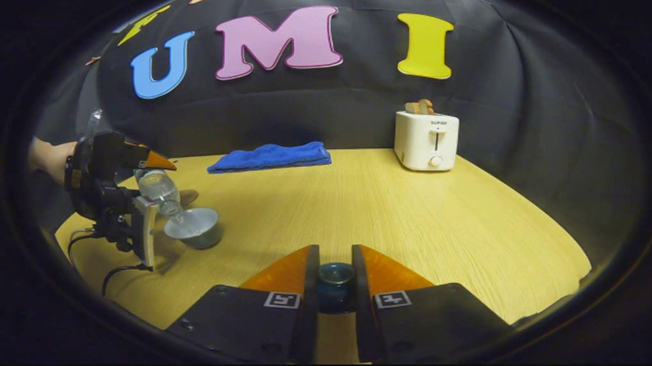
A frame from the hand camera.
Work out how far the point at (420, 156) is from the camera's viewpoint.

42.8 cm or so.

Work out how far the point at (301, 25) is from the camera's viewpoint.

40.2 cm or so.

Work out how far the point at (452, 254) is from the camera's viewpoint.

21.1 cm or so.

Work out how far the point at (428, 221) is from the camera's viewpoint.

28.4 cm or so.

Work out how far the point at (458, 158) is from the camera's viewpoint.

53.3 cm or so.

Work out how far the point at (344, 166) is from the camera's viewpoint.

53.0 cm or so.

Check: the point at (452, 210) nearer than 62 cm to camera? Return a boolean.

true

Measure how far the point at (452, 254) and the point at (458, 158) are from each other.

Around 44.9 cm, point to point.

